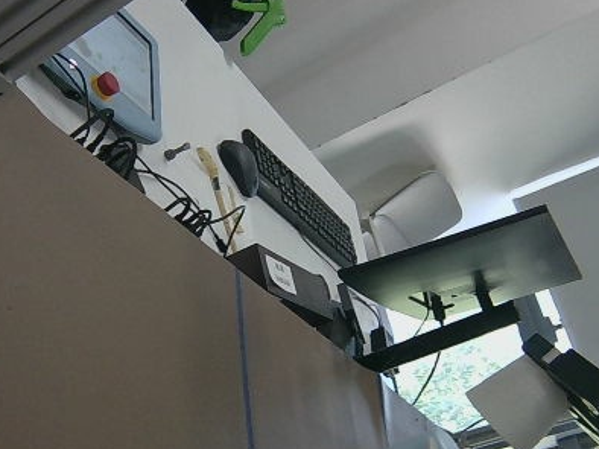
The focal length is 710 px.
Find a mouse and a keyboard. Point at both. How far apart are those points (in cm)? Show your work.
Mouse: at (236, 156), depth ~ 121.7 cm
Keyboard: at (283, 187), depth ~ 138.7 cm
Gap across the image ~ 9.5 cm
Depth gap = 138.7 - 121.7 = 17.0 cm
Distance = sqrt(gap across the image**2 + depth gap**2) = sqrt(9.5**2 + 17.0**2) = 19.5 cm
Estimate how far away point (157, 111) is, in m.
1.00
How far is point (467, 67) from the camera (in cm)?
226.1
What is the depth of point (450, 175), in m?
2.69
